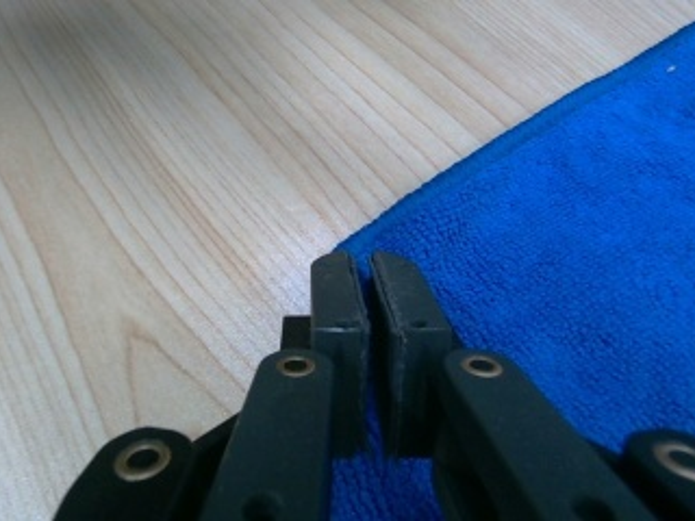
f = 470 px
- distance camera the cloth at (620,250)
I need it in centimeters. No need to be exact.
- approximately 13 centimeters
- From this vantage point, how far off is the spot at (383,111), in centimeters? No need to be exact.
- approximately 15 centimeters
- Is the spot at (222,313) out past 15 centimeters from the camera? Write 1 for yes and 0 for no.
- 0
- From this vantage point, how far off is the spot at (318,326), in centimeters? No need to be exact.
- approximately 8 centimeters
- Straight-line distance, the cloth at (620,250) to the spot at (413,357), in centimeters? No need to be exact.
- approximately 8 centimeters
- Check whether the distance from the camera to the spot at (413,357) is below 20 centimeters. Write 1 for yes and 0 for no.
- 1
